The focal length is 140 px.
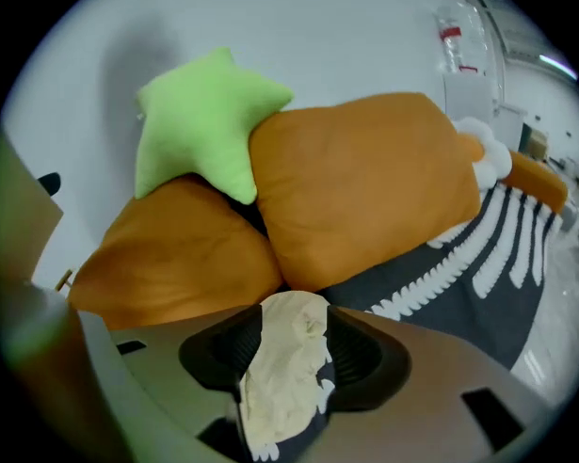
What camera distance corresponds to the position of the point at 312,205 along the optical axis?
0.710ft

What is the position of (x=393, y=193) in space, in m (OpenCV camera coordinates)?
(0.162, -0.061, 0.190)

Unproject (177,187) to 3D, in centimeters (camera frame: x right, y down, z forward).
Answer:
(-21.3, -8.3, 22.5)

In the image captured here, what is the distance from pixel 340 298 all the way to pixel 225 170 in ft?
1.009

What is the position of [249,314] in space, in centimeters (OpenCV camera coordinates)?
(-2.6, 5.4, 8.2)

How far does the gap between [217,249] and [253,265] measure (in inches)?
2.84

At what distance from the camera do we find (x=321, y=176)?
8.32 inches

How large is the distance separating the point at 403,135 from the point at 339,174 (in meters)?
0.159

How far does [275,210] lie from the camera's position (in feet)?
0.780

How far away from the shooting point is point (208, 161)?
0.657 feet

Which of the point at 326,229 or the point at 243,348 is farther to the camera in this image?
the point at 326,229

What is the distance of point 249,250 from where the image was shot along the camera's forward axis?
26.7 centimetres

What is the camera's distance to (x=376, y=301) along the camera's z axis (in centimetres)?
22.5

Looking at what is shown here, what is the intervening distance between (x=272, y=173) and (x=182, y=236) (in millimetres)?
191

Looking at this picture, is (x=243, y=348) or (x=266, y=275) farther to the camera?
(x=266, y=275)

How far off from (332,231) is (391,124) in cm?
23.5

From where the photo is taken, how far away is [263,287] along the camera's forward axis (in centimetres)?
26.0

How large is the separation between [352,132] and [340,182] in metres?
0.097

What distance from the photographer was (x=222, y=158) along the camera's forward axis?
0.204m

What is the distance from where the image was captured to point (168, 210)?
209 mm

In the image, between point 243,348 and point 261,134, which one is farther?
point 261,134
